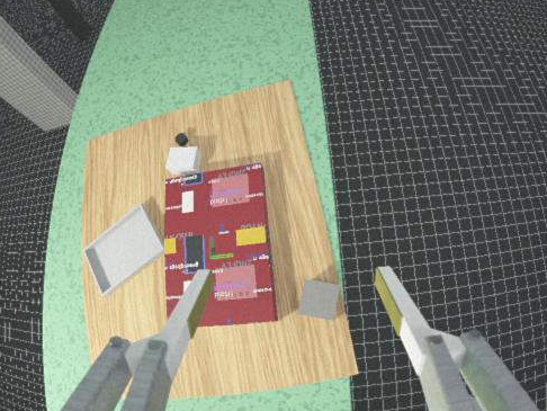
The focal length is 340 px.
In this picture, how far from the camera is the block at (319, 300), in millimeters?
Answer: ~426 millimetres.
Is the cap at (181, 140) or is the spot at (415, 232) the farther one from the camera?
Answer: The spot at (415, 232).
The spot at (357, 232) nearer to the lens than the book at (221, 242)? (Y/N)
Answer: N.
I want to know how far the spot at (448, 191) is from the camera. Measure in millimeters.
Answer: ~1202 millimetres.
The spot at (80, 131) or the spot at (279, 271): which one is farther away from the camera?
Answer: The spot at (80, 131).
